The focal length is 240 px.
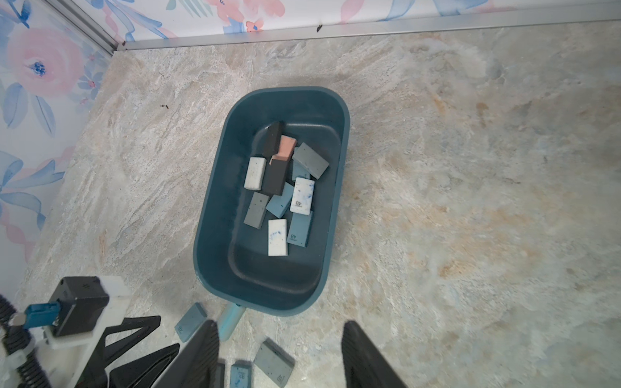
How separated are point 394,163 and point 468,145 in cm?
8.0

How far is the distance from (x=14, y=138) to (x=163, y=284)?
1.495 feet

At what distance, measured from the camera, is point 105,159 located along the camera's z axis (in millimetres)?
451

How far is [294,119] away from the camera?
0.35m

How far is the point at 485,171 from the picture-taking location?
29.6 centimetres

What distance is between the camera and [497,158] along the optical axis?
0.30 m

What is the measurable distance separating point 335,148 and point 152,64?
0.45 meters

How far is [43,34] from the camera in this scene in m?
0.45

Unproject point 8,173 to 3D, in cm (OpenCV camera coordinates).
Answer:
(-62.0, -4.0, 42.8)

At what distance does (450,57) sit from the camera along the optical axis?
33.8 centimetres

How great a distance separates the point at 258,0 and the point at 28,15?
48.1 centimetres

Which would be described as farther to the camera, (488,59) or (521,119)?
(488,59)

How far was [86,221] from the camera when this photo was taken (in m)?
0.42

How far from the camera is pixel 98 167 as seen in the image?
0.45 m

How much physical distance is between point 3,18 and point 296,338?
0.75m

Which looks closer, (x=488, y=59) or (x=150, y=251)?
(x=488, y=59)

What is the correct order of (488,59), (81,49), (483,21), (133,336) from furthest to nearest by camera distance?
(81,49)
(483,21)
(488,59)
(133,336)

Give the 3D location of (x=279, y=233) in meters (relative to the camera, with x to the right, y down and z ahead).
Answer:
(-0.042, 0.048, 0.315)

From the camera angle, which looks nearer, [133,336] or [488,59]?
[133,336]

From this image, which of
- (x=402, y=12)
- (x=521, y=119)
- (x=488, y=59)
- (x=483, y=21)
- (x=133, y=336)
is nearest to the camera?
(x=133, y=336)

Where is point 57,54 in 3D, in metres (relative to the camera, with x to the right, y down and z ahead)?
(-0.561, -0.289, 0.477)

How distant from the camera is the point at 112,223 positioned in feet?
1.32

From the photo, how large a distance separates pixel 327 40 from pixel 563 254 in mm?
374
